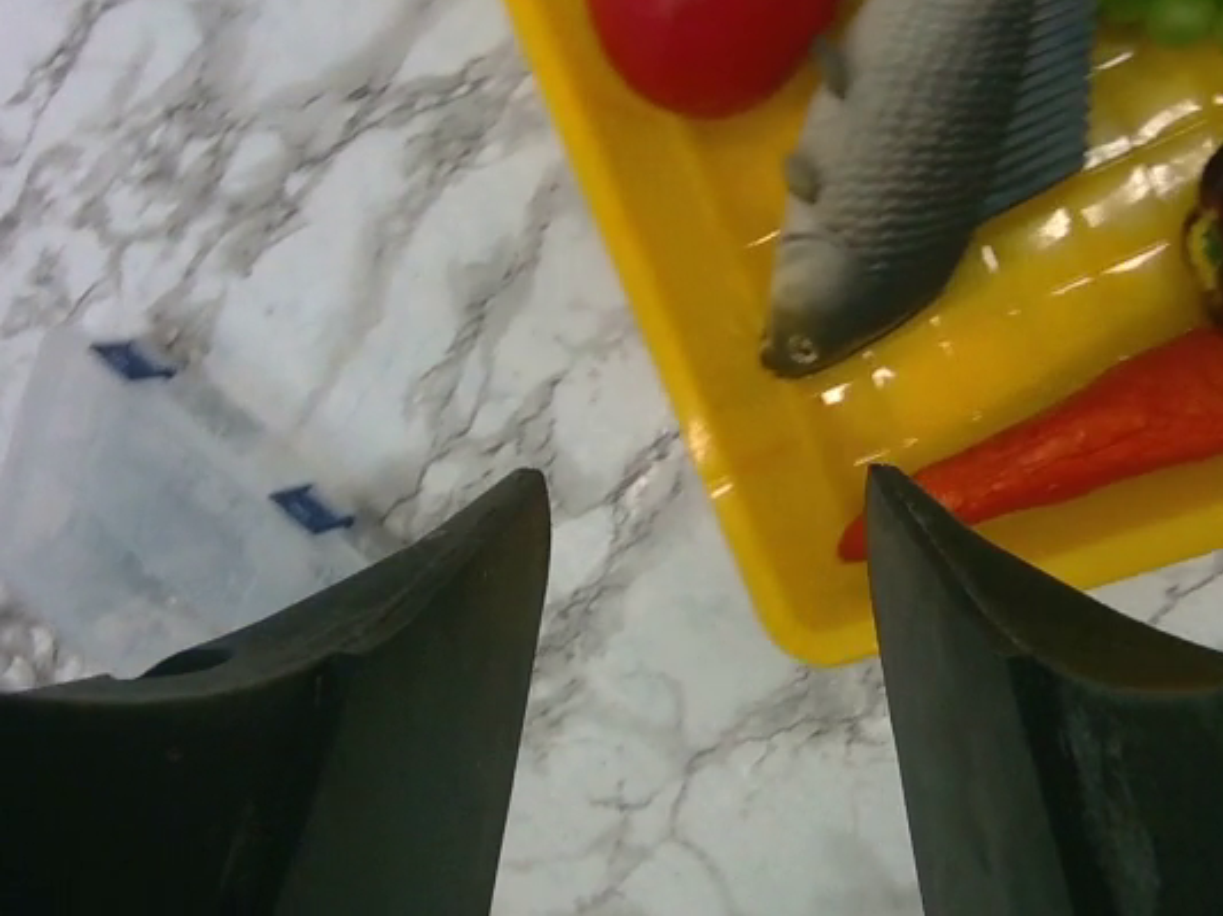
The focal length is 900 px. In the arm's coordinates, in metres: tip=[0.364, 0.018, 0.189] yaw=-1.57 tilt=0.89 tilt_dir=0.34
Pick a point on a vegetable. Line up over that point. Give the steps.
Vegetable: at (1205, 393)
Spot straight below the gripper: (910, 406)
Error right in the image ≈ 0.087 m
Error up in the image ≈ 0.008 m
Image right, in the arm's axes = (cos(yaw), sin(yaw)) = (cos(-1.57), sin(-1.57)) = (0.001, -1.000)
Image up, in the arm's axes = (-sin(yaw), cos(yaw)) = (1.000, 0.001)
Move = error right · image right + error up · image up = 0.087 · (0.001, -1.000) + 0.008 · (1.000, 0.001) = (0.008, -0.087) m
Goal = tip + move = (0.364, 0.018) + (0.008, -0.087) = (0.372, -0.069) m
Length of the move = √(0.008² + (-0.087)²) = 0.087 m
Already lined up (within 0.02 m)? 0.087 ≥ 0.02, so no
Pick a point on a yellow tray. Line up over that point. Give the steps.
Yellow tray: at (1072, 283)
Spot straight below the gripper: (910, 406)
Error right in the image ≈ 0.052 m
Error up in the image ≈ 0.040 m
Image right, in the arm's axes = (cos(yaw), sin(yaw)) = (cos(-1.57), sin(-1.57)) = (0.001, -1.000)
Image up, in the arm's axes = (-sin(yaw), cos(yaw)) = (1.000, 0.001)
Move = error right · image right + error up · image up = 0.052 · (0.001, -1.000) + 0.040 · (1.000, 0.001) = (0.040, -0.052) m
Goal = tip + move = (0.364, 0.018) + (0.040, -0.052) = (0.404, -0.034) m
Length of the move = √(0.040² + (-0.052)²) = 0.066 m
Already lined up (within 0.02 m)? 0.066 ≥ 0.02, so no
